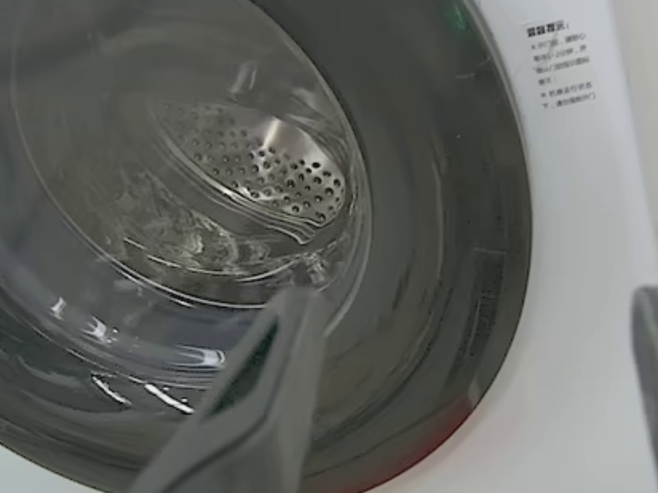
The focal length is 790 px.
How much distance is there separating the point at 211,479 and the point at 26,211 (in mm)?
576

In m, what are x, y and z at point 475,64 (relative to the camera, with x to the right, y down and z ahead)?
(0.071, -0.090, 0.385)

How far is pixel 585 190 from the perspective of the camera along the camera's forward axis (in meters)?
0.44

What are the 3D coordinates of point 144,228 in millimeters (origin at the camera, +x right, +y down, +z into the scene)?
(-134, -13, 615)

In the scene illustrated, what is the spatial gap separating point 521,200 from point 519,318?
75mm

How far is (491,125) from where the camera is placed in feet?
1.31

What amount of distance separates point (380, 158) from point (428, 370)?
0.453 ft

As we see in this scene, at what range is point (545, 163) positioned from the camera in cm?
43.9

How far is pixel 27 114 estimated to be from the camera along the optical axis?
570 millimetres

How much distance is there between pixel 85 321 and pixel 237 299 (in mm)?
115

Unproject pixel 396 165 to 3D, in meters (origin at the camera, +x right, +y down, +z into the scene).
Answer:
(0.038, -0.046, 0.446)

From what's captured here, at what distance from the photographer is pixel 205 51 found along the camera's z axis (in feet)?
1.68

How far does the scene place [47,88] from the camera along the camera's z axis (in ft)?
1.82

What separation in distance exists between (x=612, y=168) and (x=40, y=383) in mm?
435

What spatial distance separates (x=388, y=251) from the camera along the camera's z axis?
1.570 feet

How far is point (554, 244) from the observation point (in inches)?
18.20

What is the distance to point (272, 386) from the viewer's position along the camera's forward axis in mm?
96
